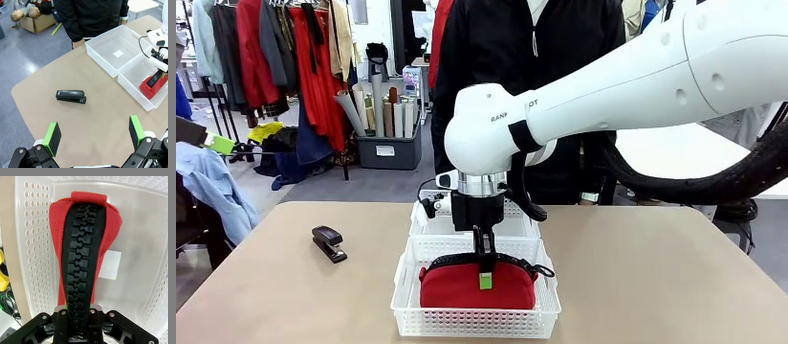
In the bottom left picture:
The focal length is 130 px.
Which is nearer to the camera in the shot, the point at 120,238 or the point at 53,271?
the point at 120,238

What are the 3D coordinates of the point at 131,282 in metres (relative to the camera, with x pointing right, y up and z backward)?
(0.082, -0.038, -0.207)

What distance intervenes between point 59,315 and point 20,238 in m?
0.095

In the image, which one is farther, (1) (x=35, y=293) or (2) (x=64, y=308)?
(1) (x=35, y=293)

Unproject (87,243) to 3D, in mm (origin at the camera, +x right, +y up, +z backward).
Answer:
(2, 10, -74)

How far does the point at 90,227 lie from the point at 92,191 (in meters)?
0.120

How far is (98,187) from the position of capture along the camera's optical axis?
0.161 metres

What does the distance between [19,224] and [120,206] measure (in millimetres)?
136

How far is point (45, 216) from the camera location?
0.554ft

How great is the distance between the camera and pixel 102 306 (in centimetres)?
23.7

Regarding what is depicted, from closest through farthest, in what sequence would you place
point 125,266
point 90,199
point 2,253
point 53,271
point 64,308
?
1. point 90,199
2. point 64,308
3. point 125,266
4. point 53,271
5. point 2,253

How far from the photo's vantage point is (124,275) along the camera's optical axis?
0.671 ft

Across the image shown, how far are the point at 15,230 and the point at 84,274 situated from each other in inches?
7.92

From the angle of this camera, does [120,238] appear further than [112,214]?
Yes

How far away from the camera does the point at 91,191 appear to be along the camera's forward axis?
0.165 m

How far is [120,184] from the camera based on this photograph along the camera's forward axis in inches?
6.05

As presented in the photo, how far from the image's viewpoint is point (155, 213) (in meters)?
0.158

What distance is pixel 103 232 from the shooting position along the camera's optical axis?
82 millimetres

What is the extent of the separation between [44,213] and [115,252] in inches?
4.71

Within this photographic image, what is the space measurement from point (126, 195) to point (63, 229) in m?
0.128

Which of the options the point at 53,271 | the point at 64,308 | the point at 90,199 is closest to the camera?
the point at 90,199

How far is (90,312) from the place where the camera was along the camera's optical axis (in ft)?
0.333

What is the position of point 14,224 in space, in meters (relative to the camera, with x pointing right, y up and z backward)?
(-0.130, 0.069, -0.210)
